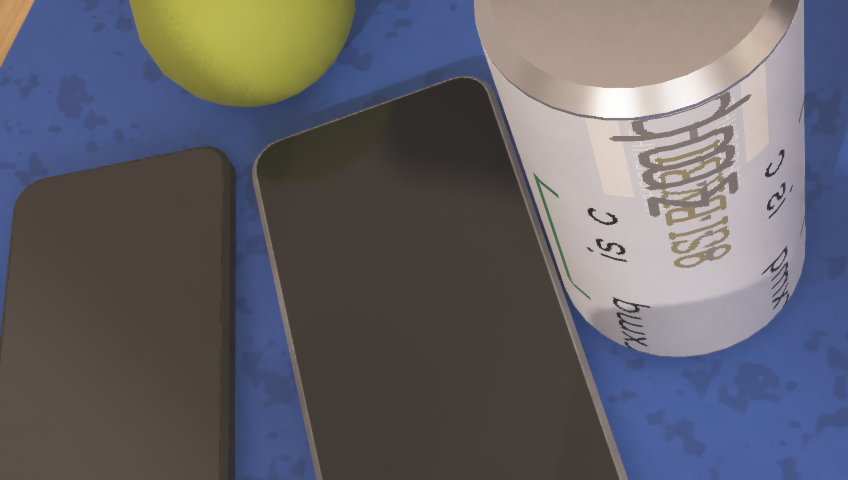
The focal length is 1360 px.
[request] What distance is pixel <263, 479> from the camera at in centimetres? Answer in JSON.
[reply] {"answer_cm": 37.1}
[request] What is the direct line distance between the can near <661, 158> and pixel <70, 415> in centimetres? Answer in JSON.
[reply] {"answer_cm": 19.9}
[request] Checking: how far is pixel <187, 254> from my camera right now in centimetres? Answer in JSON.
[reply] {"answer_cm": 40.4}
[request] Length of the straight line joining pixel <713, 176> and pixel <245, 466> in centimetres? Answer in JSON.
[reply] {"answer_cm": 16.3}
[request] Depth comparison between the can near <661, 158> and pixel <245, 466>: which is farther? Answer in JSON.
[reply] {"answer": "pixel <245, 466>"}
[request] Is pixel <123, 164> further back in the scene than pixel <713, 176>? Answer in JSON.
[reply] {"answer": true}
